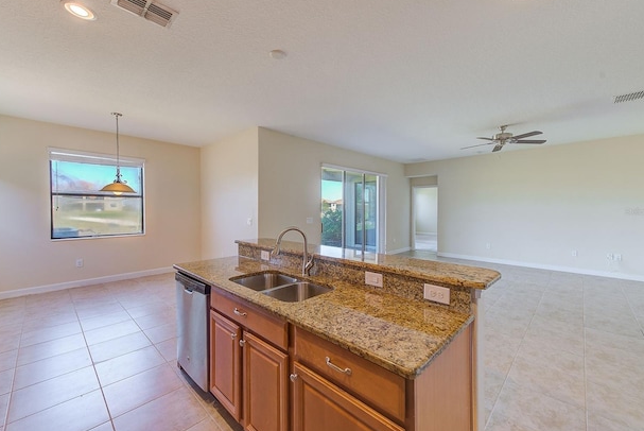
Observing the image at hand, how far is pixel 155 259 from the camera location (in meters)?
5.26

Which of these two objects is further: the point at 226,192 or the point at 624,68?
the point at 226,192

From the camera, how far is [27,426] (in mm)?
1717

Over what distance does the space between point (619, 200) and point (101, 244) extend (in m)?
9.47

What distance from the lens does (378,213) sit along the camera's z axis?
23.4 ft

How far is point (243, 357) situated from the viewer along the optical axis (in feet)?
5.22

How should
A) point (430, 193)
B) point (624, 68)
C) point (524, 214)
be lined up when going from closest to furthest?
point (624, 68) < point (524, 214) < point (430, 193)

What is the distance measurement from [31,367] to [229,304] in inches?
83.7

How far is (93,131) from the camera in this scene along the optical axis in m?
4.53

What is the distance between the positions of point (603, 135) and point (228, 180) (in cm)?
693

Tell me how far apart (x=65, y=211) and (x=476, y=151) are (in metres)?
8.11

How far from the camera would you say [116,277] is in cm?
482

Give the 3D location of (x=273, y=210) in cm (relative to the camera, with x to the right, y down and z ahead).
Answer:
(-82, -8, 449)

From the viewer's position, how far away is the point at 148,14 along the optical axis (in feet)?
5.90

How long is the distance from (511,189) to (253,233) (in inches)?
232

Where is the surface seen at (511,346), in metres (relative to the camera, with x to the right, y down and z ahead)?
(1.88, 1.30, 2.63)

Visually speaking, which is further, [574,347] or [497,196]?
[497,196]

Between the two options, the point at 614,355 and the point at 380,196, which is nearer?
the point at 614,355

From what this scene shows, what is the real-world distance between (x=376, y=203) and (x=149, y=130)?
17.1 feet

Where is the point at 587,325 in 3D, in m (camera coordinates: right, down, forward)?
(3.05, 1.26, 3.05)

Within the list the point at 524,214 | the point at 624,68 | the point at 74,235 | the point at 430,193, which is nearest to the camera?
the point at 624,68

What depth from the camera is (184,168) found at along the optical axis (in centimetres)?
553

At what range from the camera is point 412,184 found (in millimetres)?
8170
